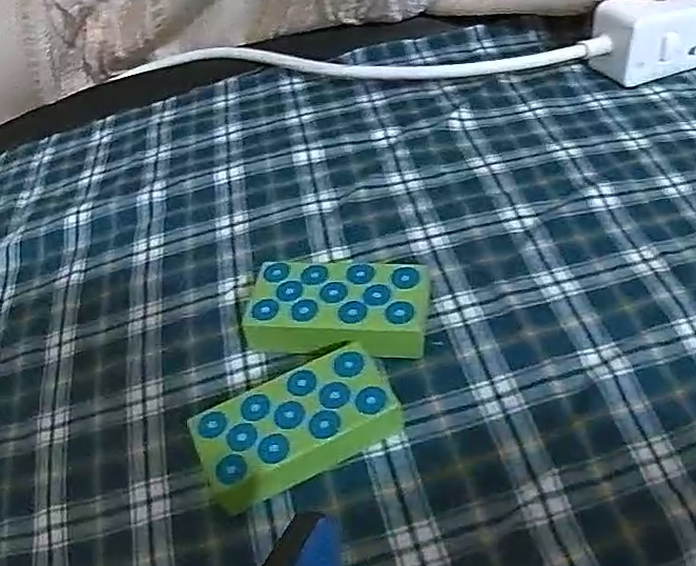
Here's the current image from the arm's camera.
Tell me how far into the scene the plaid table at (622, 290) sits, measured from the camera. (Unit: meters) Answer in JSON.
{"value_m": 0.218}

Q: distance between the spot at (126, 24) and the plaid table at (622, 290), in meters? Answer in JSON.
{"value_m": 0.316}

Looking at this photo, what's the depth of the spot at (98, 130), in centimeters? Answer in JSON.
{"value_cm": 35.4}

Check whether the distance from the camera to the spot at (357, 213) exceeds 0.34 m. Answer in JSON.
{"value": false}

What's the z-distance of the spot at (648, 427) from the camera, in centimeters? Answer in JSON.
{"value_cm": 17.7}

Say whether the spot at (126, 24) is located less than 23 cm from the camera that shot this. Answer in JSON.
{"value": false}

